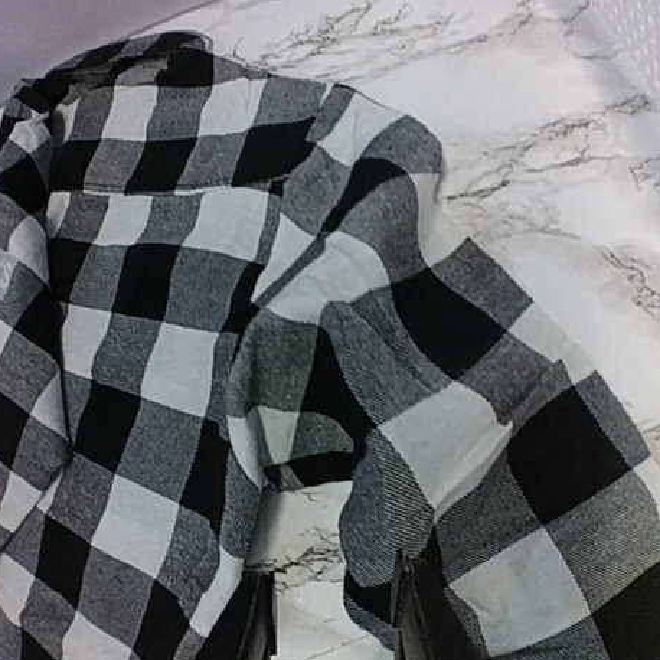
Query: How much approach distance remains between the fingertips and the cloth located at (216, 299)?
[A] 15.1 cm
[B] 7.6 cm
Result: A
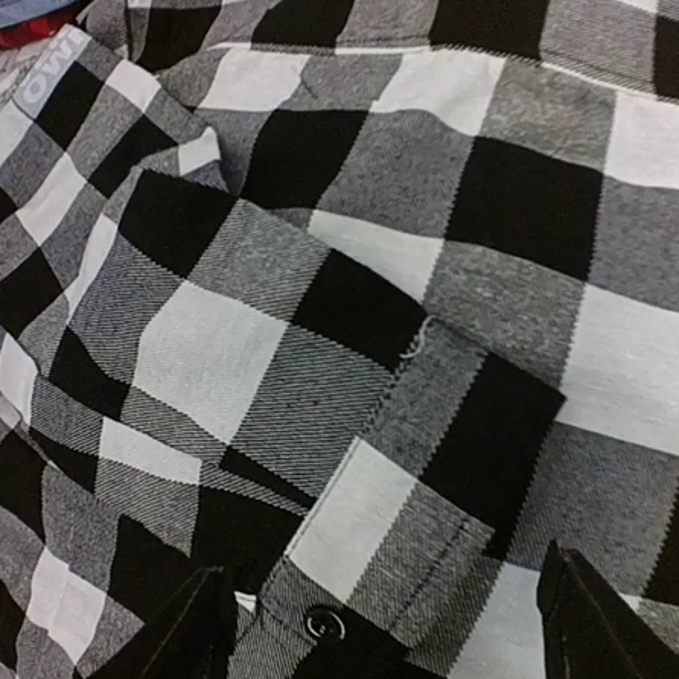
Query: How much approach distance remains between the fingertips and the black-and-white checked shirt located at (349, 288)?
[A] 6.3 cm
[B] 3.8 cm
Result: A
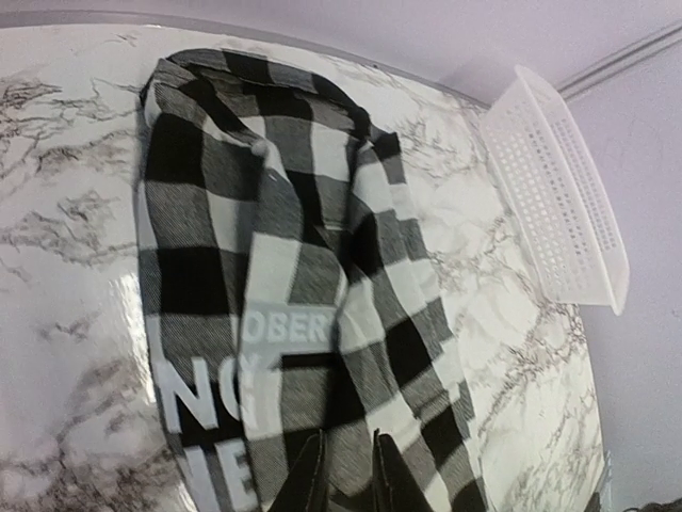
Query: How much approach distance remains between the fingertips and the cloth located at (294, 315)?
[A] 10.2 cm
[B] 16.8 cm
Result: A
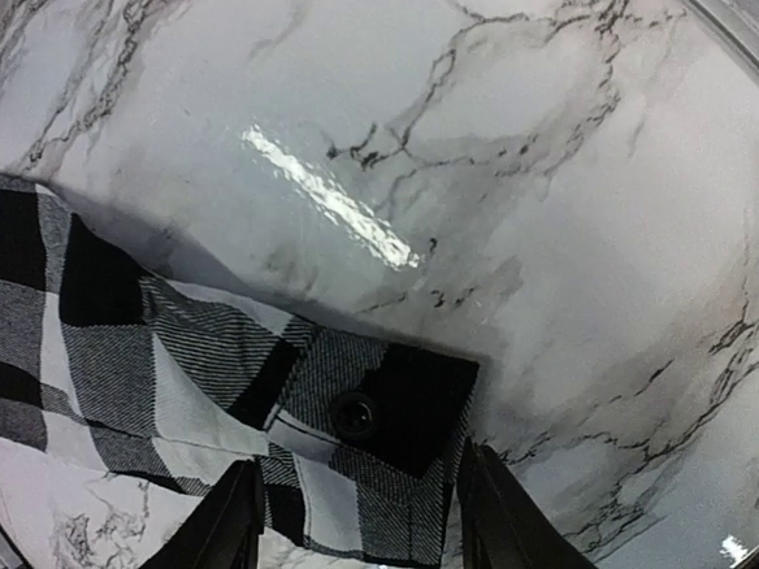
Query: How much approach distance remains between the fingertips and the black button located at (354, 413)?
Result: 1.7 cm.
